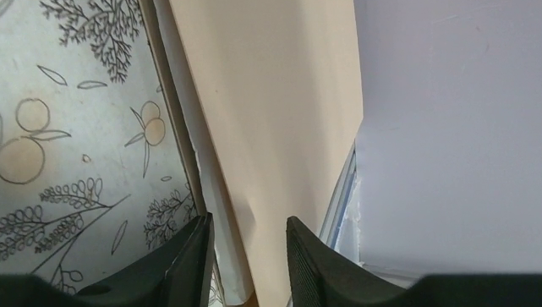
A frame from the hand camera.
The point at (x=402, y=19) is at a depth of 41 centimeters.
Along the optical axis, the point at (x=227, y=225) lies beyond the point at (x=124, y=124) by 4 centimeters.
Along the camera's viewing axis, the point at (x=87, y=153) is 10 centimeters out.
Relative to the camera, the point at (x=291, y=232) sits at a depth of 12 centimeters.
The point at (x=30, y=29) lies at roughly 8 centimeters from the camera.
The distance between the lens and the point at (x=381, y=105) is 48 centimeters.
